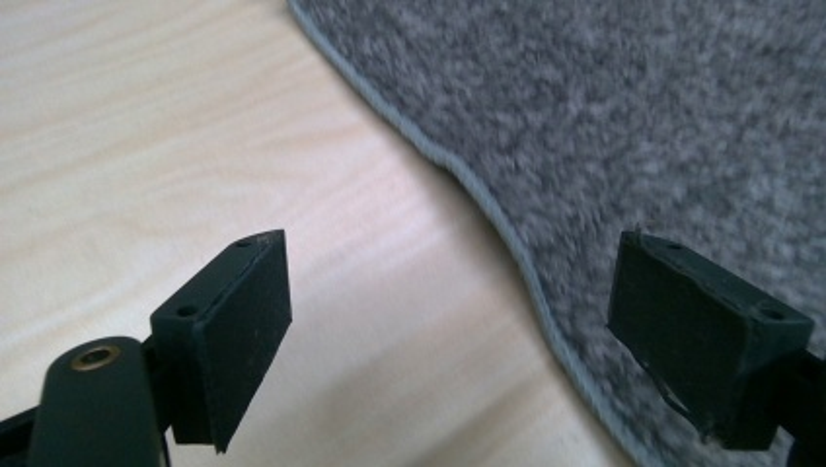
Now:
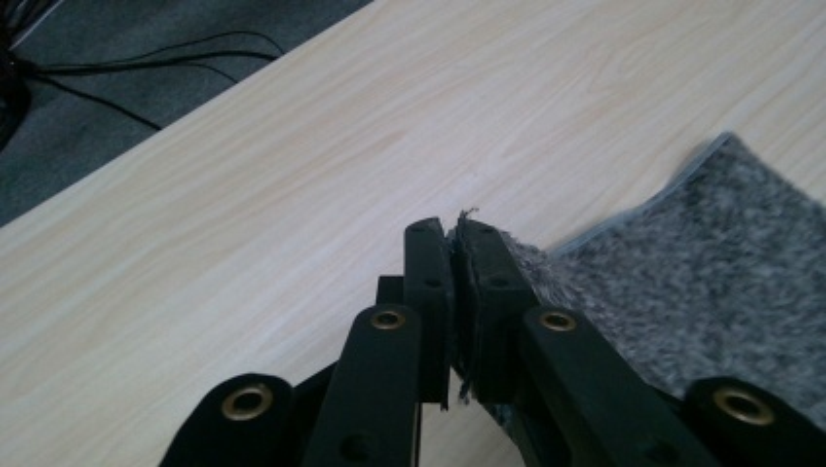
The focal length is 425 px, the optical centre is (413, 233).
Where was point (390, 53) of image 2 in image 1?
out of view
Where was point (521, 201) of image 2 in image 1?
out of view
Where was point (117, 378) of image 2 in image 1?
out of view
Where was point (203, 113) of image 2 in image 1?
out of view
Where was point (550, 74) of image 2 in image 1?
out of view
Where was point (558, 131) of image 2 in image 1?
out of view
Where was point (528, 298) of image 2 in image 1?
on the gripper
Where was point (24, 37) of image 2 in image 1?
out of view
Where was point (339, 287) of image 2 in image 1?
out of view
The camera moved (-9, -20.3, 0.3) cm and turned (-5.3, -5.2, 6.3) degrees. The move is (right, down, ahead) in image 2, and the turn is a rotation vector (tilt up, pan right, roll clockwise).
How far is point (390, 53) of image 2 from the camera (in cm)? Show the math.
Same point in image 1: out of view, so can't triangulate
Estimated depth ≈ 30.0 cm
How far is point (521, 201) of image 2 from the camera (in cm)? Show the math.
Same point in image 1: out of view, so can't triangulate
Estimated depth ≈ 24.2 cm
